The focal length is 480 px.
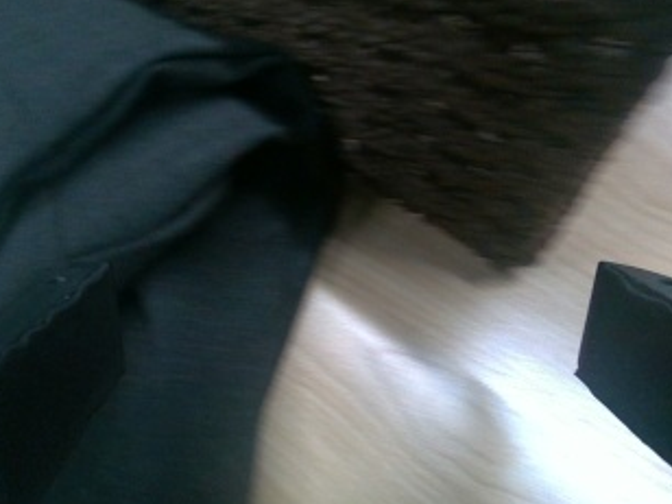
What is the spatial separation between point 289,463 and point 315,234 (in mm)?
72

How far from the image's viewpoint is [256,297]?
0.482 feet

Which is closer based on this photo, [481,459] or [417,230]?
[481,459]

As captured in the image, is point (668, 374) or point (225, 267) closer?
point (668, 374)

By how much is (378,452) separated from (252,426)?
0.116 feet

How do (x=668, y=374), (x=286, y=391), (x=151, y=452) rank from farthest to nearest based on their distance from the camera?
1. (x=286, y=391)
2. (x=151, y=452)
3. (x=668, y=374)

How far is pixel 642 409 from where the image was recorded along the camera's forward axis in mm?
77

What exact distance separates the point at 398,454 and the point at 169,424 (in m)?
0.06

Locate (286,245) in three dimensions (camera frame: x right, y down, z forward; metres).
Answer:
(-0.017, -0.002, 0.158)

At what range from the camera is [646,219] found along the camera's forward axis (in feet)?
0.51

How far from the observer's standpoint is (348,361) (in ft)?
0.46

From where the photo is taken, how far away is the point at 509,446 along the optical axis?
0.13m

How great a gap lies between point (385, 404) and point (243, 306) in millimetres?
51

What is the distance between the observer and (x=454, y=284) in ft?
0.49

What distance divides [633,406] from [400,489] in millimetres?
68

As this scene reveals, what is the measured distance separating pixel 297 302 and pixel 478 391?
5.9 cm

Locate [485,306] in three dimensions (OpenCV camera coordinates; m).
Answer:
(0.045, 0.016, 0.146)

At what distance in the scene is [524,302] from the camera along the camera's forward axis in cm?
14.7

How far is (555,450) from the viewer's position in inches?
5.07

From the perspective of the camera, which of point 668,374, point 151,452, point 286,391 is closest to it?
point 668,374

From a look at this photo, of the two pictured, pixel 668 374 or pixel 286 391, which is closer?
pixel 668 374

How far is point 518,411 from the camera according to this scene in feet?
0.44

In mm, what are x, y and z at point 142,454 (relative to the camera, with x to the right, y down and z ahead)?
(-47, 50, 113)
